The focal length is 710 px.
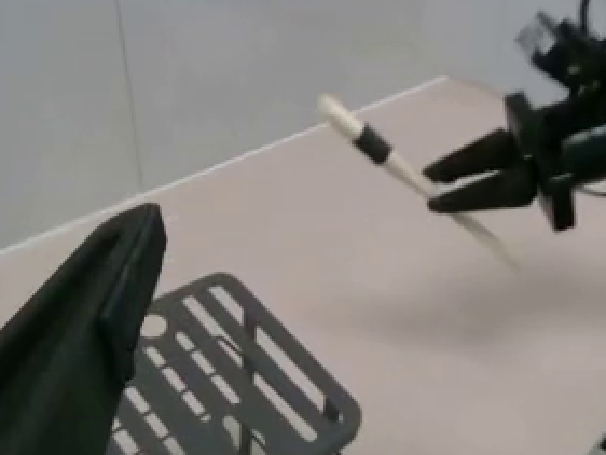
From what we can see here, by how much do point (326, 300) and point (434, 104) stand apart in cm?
61.4

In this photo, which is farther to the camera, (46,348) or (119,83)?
(119,83)

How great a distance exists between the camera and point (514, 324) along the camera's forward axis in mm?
699

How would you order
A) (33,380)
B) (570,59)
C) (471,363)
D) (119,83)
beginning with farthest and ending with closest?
(119,83) > (471,363) > (570,59) > (33,380)

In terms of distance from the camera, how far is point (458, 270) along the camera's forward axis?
0.78 m

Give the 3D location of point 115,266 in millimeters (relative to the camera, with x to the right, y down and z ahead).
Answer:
(-29, 6, 114)

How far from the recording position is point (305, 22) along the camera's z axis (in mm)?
1004

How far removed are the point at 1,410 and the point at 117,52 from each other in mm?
763

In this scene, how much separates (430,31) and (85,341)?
1225 mm

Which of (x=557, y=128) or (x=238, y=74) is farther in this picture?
(x=238, y=74)

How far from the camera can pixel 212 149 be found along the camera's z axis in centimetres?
95.7

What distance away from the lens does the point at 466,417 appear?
58.7cm

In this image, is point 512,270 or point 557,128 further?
point 512,270

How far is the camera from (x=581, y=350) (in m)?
0.67

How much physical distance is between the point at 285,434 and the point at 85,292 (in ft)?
0.80

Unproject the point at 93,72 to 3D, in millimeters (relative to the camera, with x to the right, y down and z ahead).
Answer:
(-219, -165, 793)

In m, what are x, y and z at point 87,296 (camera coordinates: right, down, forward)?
(-0.031, 0.010, 0.107)

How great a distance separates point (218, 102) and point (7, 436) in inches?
34.47

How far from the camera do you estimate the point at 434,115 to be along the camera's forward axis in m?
1.17

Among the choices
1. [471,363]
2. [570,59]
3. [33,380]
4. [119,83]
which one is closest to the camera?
[33,380]

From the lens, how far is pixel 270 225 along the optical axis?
0.84 metres

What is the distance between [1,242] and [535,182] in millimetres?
562

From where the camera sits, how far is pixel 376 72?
45.95 inches
